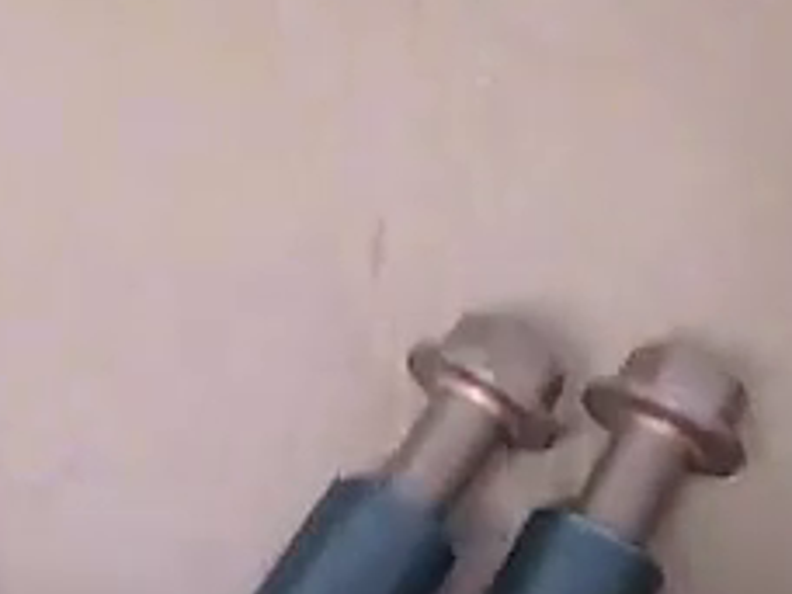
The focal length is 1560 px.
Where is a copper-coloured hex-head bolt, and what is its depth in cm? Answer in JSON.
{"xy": [672, 408], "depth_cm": 19.1}
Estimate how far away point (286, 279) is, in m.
0.209
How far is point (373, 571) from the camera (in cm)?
18.6
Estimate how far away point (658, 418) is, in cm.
19.3
